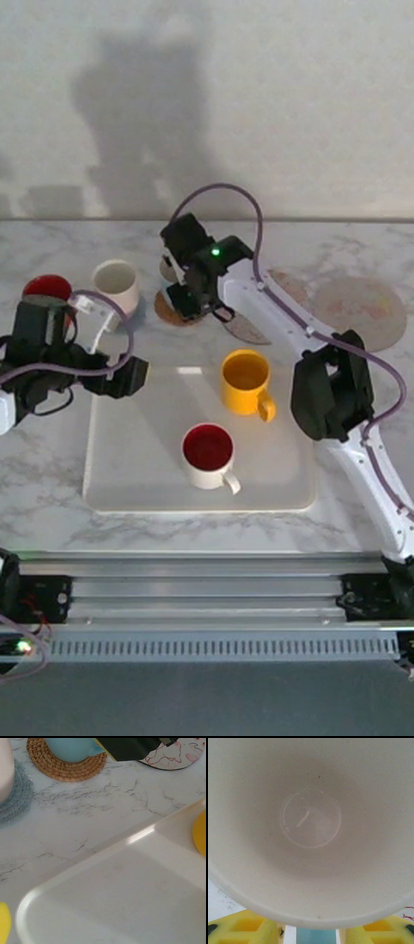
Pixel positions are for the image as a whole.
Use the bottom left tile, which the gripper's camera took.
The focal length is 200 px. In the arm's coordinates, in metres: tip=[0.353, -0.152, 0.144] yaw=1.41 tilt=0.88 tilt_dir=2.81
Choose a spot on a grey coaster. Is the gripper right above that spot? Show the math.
Grey coaster: pixel (2, 813)
Where the gripper would land: (87, 919)
Offset right in the picture ≈ -0.105 m
Offset up in the picture ≈ 0.113 m
Picture right, in the arm's axes = (cos(yaw), sin(yaw)) = (cos(1.41), sin(1.41)) = (0.160, 0.987)
Picture up, in the arm's axes = (-sin(yaw), cos(yaw)) = (-0.987, 0.160)
Move = offset right × picture right + offset up × picture up = -0.105 × (0.160, 0.987) + 0.113 × (-0.987, 0.160) = (-0.128, -0.086) m
Goal = tip + move = (0.353, -0.152) + (-0.128, -0.086) = (0.225, -0.238) m
Length of the move = √((-0.128)² + (-0.086)²) = 0.154 m
Lined up (within 0.02 m)? 0.154 ≥ 0.02, so no
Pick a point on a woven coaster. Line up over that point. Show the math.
Woven coaster: pixel (66, 767)
Where the gripper would land: (87, 919)
Offset right in the picture ≈ -0.039 m
Offset up in the picture ≈ 0.190 m
Picture right, in the arm's axes = (cos(yaw), sin(yaw)) = (cos(1.41), sin(1.41)) = (0.160, 0.987)
Picture up, in the arm's axes = (-sin(yaw), cos(yaw)) = (-0.987, 0.160)
Move = offset right × picture right + offset up × picture up = -0.039 × (0.160, 0.987) + 0.190 × (-0.987, 0.160) = (-0.194, -0.008) m
Goal = tip + move = (0.353, -0.152) + (-0.194, -0.008) = (0.159, -0.160) m
Length of the move = √((-0.194)² + (-0.008)²) = 0.194 m
Lined up before the move (within 0.02 m)? 0.194 ≥ 0.02, so no
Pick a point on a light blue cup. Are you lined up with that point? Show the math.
Light blue cup: pixel (69, 741)
Where the gripper would land: (87, 919)
Offset right in the picture ≈ -0.036 m
Offset up in the picture ≈ 0.188 m
Picture right, in the arm's axes = (cos(yaw), sin(yaw)) = (cos(1.41), sin(1.41)) = (0.160, 0.987)
Picture up, in the arm's axes = (-sin(yaw), cos(yaw)) = (-0.987, 0.160)
Move = offset right × picture right + offset up × picture up = -0.036 × (0.160, 0.987) + 0.188 × (-0.987, 0.160) = (-0.191, -0.005) m
Goal = tip + move = (0.353, -0.152) + (-0.191, -0.005) = (0.162, -0.157) m
Length of the move = √((-0.191)² + (-0.005)²) = 0.191 m
Lined up (within 0.02 m)? 0.191 ≥ 0.02, so no
